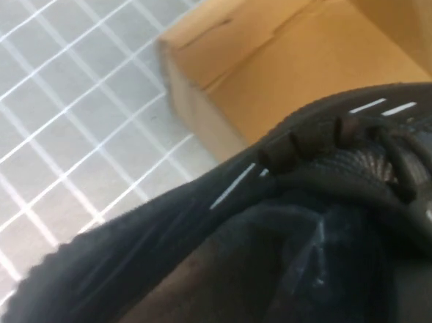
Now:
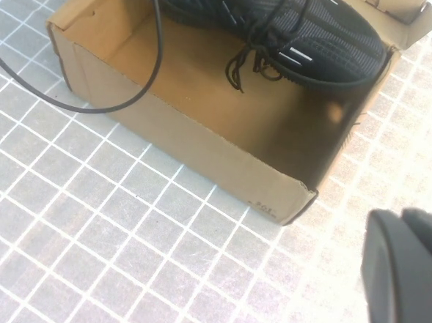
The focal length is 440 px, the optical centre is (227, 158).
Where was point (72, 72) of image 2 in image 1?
[181, 104]
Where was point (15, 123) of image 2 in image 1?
[94, 146]
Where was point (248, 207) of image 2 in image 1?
out of view
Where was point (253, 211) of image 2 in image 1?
out of view
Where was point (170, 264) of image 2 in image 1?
out of view
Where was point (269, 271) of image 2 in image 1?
out of view
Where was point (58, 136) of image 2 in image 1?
[144, 177]
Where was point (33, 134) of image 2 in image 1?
[114, 167]
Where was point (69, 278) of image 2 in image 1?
out of view
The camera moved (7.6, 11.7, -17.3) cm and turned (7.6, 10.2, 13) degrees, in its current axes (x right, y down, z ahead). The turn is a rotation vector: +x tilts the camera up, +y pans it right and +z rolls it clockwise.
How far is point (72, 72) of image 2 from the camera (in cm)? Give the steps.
Match in image 1: (181, 104)
Lens distortion: small
Without the rotation = (181, 104) rotated by (-7.6, -10.2, -13) degrees = (96, 183)
Shift in y = 183 - 72 = 111 px
Pixels from centre = 183 - 158 = 25 px
Depth = (focal length · move down - pixels from centre · move ahead) / shift = (440 · 11.7 - 25 · (-17.3)) / 111 = (5148 - (-432.5)) / 111 = 5580.5 / 111 = 50.3 cm
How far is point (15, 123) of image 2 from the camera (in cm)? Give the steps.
Match in image 1: (94, 146)
Lens distortion: small
Without the rotation = (94, 146) rotated by (-7.6, -10.2, -13) degrees = (9, 248)
Shift in y = 248 - 123 = 125 px
Pixels from centre = 248 - 158 = 90 px
Depth = (focal length · move down - pixels from centre · move ahead) / shift = (440 · 11.7 - 90 · (-17.3)) / 125 = (5148 - (-1557)) / 125 = 6705 / 125 = 53.6 cm
